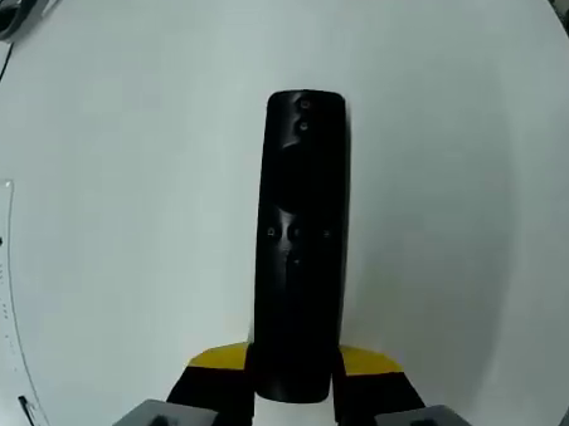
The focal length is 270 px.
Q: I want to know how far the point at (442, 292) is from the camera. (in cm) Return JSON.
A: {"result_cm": 11.6}
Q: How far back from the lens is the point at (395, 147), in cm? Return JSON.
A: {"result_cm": 12.2}
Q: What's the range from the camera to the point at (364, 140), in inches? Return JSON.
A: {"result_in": 4.9}
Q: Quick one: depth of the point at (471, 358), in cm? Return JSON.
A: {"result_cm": 11.0}
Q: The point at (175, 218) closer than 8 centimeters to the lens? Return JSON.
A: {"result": false}
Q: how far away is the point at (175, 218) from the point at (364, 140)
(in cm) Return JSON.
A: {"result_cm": 10.4}
